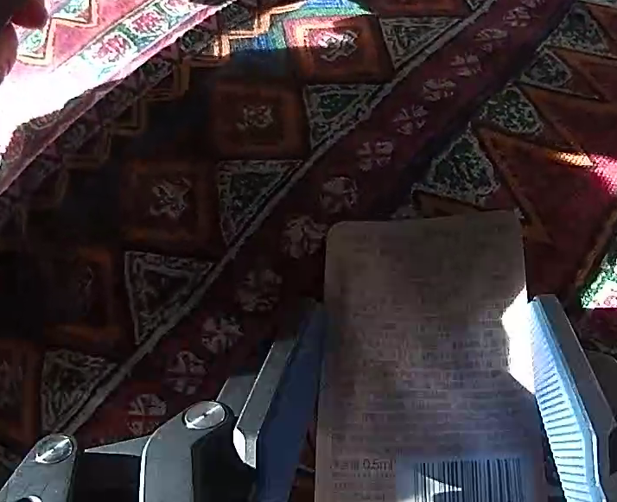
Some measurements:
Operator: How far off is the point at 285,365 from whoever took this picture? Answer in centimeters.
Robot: 9.5 cm
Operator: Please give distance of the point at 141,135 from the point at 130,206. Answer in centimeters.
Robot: 2.8 cm
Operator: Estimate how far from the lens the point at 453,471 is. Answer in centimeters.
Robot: 9.8 cm
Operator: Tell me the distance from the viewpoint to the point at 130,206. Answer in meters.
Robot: 0.152 m
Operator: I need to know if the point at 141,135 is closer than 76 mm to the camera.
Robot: No
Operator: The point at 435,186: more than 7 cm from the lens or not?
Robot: Yes
